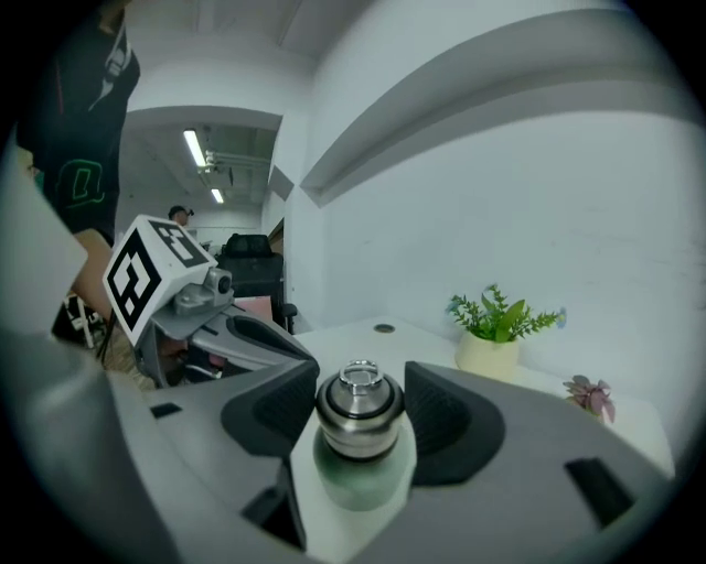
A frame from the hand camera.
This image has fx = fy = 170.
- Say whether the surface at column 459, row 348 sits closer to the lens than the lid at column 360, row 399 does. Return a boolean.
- False
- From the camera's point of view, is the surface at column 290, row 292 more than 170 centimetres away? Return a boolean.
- False
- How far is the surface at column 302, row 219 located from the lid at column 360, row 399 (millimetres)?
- ~1173 millimetres.
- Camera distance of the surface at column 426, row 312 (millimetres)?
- ~494 millimetres.
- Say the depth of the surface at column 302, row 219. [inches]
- ~42.5 inches.
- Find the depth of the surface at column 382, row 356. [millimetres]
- ~357 millimetres.
